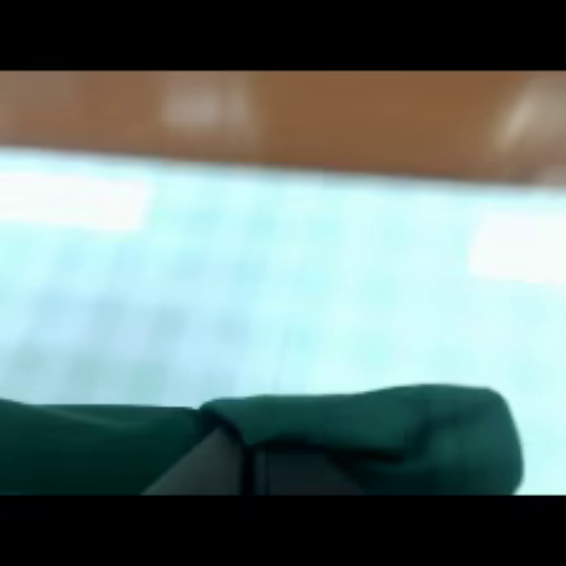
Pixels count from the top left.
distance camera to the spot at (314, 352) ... 64.6 cm.
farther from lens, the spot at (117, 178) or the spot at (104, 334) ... The spot at (117, 178).
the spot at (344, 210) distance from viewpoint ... 74.8 cm.
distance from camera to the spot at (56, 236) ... 78.8 cm.
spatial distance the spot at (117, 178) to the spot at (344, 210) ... 32.5 cm.
